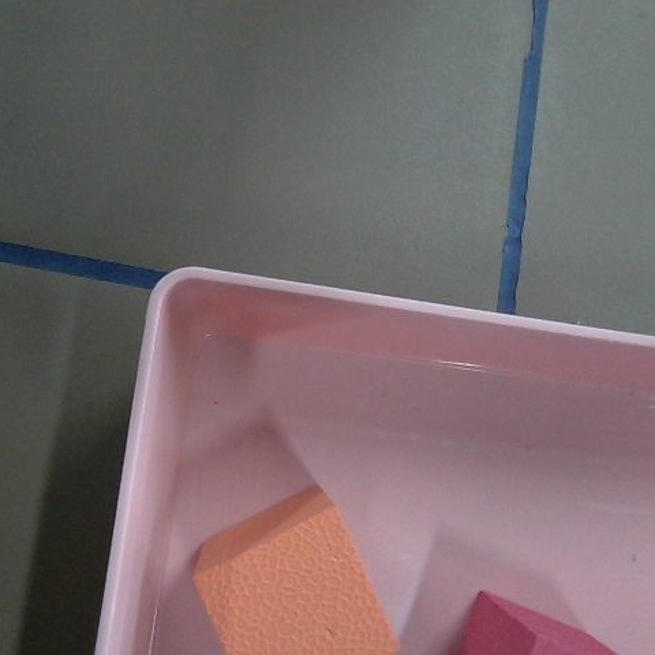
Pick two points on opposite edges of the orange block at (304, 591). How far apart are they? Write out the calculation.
True size ≈ 6.1 cm
Edge pixels: (219, 631), (362, 566)
Size in pixels = sqrt((362 - 219)^2 + (631 - 566)^2) = 157 px
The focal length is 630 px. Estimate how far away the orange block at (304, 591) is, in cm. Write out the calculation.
Depth = focal length * true size / size in pixels = 630 * 6.1 / 157 = 24.5 cm
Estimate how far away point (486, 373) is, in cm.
32.9
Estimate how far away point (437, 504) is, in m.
0.320
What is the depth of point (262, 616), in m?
0.247
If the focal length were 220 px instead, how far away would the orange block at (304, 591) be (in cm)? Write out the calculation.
Depth = focal length * true size / size in pixels = 220 * 6.1 / 157 = 8.5 cm
